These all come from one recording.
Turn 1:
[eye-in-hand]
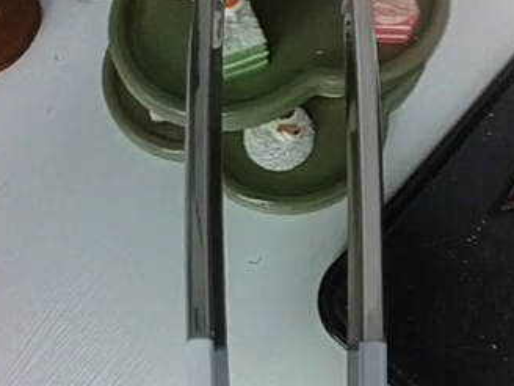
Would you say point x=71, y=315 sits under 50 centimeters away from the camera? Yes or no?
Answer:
Yes.
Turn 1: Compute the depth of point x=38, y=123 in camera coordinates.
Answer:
44.7 centimeters.
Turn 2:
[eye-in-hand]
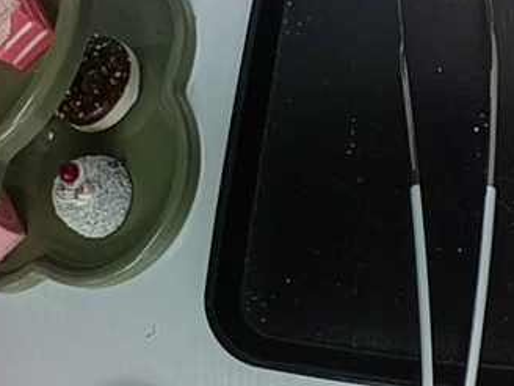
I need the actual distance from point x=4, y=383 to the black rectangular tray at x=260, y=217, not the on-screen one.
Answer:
24.6 centimeters.
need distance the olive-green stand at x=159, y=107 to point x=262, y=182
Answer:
9.1 centimeters.
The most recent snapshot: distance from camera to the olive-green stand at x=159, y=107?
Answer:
36.3 centimeters.
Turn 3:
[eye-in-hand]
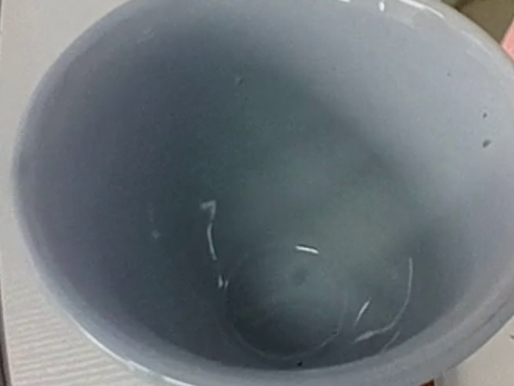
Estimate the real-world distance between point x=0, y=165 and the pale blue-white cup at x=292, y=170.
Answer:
23.2 centimeters.
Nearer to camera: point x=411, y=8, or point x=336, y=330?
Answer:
Point x=411, y=8.
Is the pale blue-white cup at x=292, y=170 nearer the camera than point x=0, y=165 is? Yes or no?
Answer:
Yes.
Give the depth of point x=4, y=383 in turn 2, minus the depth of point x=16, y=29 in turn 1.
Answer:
-9.0 centimeters.
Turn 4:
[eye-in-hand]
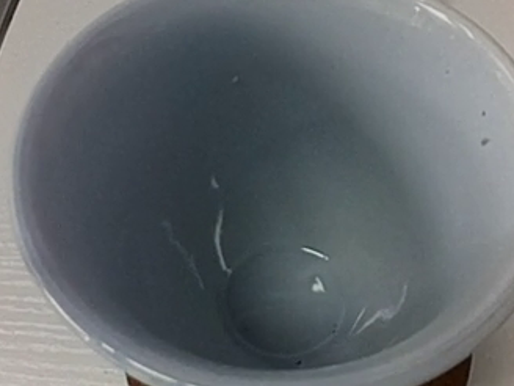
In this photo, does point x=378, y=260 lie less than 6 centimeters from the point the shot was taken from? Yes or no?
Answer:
No.
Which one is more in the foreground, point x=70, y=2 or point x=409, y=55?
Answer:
Point x=409, y=55.
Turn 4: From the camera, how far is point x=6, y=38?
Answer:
24.5 centimeters.
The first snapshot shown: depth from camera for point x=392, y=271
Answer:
40.6 centimeters.
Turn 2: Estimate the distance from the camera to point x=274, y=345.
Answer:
31.3 centimeters.
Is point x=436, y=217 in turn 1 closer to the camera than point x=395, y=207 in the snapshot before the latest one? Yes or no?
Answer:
No.
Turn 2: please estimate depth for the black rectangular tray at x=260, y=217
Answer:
33.5 centimeters.
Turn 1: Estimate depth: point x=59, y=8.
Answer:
47.7 centimeters.
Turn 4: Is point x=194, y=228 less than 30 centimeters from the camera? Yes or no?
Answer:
Yes.
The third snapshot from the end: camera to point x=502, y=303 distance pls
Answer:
28.2 centimeters.
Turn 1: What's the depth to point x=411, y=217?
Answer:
41.7 centimeters.
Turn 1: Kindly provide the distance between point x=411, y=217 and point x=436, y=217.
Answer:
2.1 centimeters.
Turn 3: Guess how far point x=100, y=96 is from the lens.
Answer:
9.6 centimeters.
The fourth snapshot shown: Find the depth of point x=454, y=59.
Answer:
9.0 centimeters.
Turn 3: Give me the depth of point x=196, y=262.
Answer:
12.8 centimeters.
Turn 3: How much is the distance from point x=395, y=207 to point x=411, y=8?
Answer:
4.5 centimeters.
